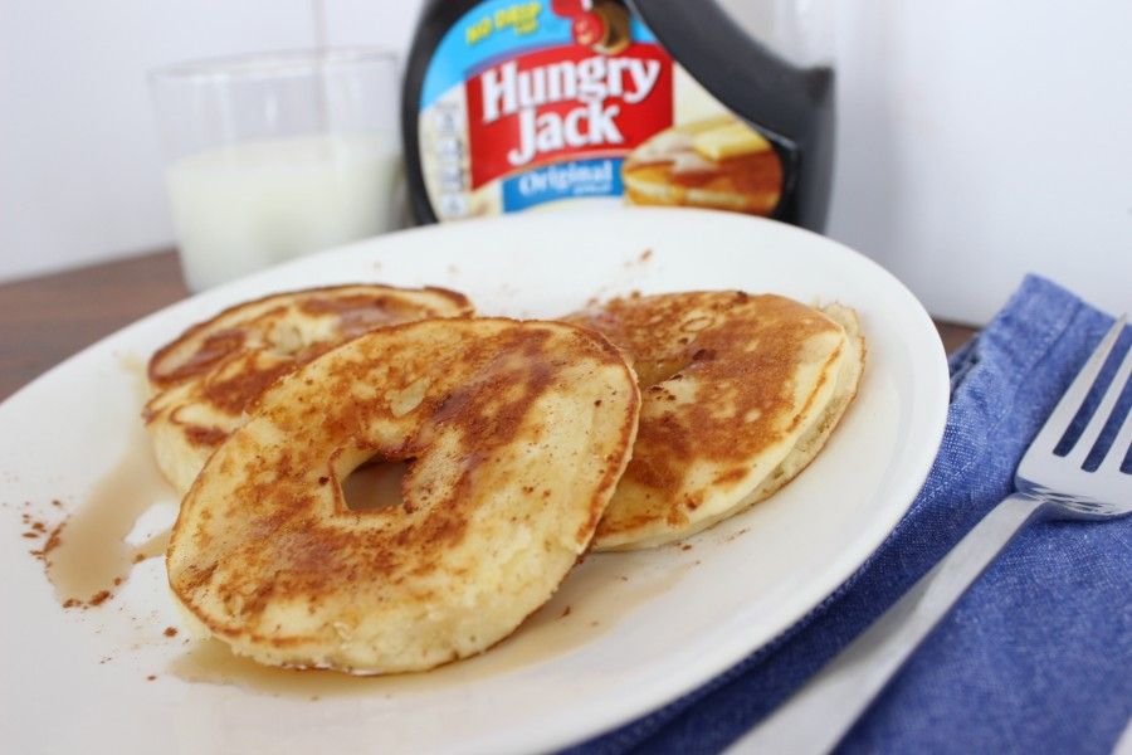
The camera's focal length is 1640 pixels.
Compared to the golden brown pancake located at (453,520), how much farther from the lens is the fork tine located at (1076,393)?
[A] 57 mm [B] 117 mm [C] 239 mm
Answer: A
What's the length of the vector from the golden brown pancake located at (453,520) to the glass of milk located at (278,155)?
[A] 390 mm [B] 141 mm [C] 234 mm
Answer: C
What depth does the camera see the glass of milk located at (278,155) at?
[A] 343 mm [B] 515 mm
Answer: B
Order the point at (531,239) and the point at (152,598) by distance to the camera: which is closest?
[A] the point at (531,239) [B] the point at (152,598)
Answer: B
